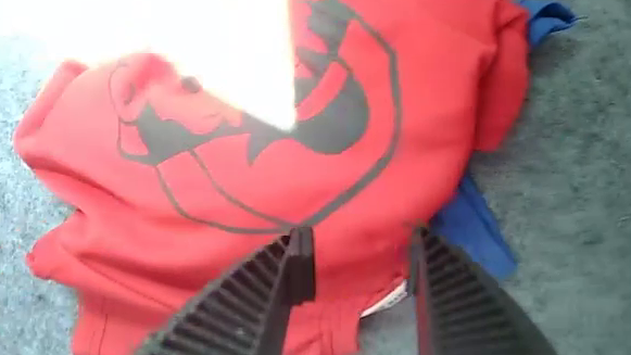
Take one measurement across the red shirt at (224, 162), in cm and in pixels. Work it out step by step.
True size: about 21.4 cm
Opposite edges: (17, 148), (459, 178)
Size in pixels = sqrt((459 - 17)^2 + (178 - 148)^2) = 443 px
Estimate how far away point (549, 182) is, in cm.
24.6
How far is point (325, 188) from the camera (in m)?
0.206
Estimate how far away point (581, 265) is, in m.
0.245
